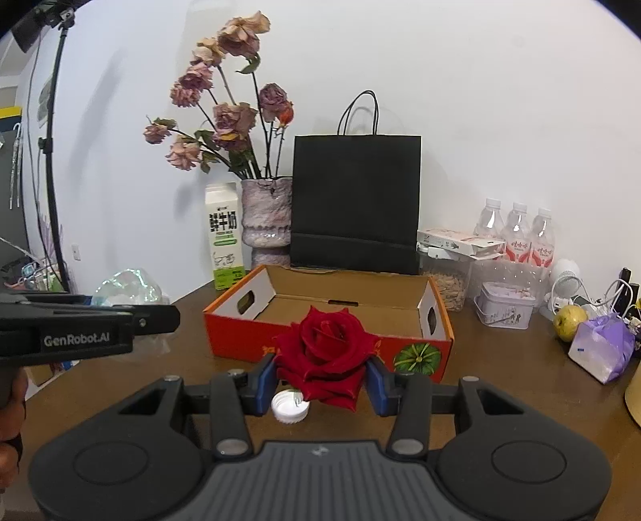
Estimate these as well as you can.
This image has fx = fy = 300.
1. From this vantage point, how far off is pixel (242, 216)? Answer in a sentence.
Pixel (242, 216) sits about 24.4 in away.
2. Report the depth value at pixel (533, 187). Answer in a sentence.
I'd say 19.0 in.
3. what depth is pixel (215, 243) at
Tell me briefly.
Roughly 24.0 in from the viewpoint.
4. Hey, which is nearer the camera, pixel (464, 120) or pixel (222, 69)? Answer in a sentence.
Pixel (464, 120) is in front.
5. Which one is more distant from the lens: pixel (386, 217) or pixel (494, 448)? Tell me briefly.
Pixel (386, 217).
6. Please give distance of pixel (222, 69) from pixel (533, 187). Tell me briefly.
Close to 32.2 in.
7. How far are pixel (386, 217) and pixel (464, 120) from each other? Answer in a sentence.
They're about 11.1 in apart.
